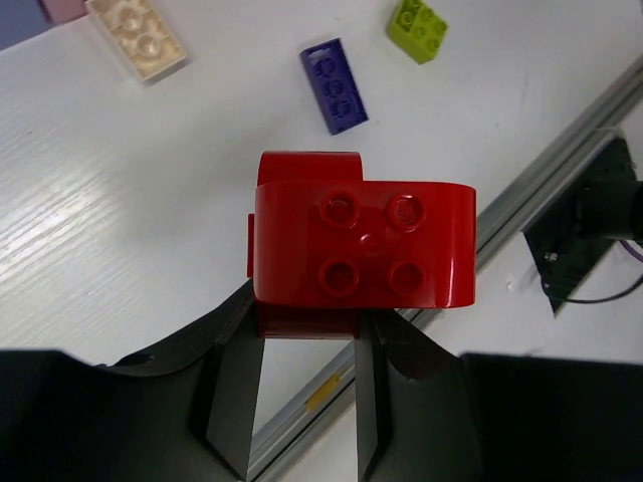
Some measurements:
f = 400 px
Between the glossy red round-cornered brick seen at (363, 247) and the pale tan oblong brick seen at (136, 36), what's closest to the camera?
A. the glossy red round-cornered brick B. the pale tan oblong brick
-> A
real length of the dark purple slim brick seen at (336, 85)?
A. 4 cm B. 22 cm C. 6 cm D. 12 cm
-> C
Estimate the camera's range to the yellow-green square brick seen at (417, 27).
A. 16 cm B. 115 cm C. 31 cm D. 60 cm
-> C
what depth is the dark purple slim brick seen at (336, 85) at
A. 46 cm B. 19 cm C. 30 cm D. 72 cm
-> C
